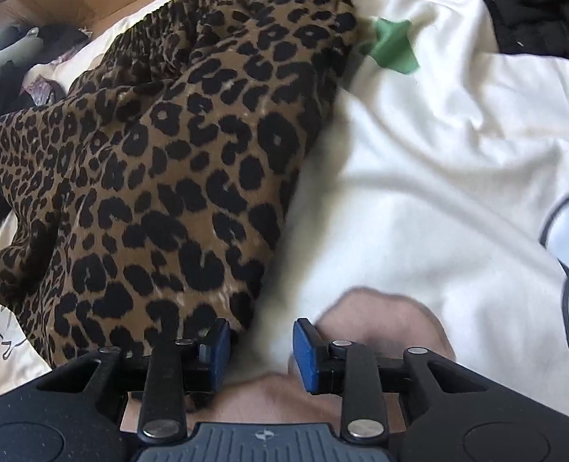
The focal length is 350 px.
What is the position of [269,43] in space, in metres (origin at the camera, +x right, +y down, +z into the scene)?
(-0.008, -0.120, 0.199)

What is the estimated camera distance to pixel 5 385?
0.940 ft

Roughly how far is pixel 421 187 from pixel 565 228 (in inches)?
2.95

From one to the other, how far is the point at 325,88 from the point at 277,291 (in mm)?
119

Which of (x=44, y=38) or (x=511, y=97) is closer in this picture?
(x=511, y=97)

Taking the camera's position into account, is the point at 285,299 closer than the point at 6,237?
Yes

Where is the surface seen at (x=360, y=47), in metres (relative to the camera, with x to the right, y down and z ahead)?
(0.051, -0.122, 0.205)

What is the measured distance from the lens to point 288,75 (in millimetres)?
185

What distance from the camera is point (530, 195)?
5.25 inches

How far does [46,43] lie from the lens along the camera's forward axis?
591mm

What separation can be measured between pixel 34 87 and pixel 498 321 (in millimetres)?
758

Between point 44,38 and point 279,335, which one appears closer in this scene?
point 279,335

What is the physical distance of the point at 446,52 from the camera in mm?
172

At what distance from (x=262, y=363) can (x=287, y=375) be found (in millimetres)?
15

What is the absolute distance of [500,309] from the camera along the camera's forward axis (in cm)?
12.3

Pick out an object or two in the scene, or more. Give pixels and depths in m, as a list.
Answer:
- leopard-print garment (185, 153): 0.185 m
- white printed bedcover (434, 171): 0.155 m

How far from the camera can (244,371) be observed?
165 millimetres

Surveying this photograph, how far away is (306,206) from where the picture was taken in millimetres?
181
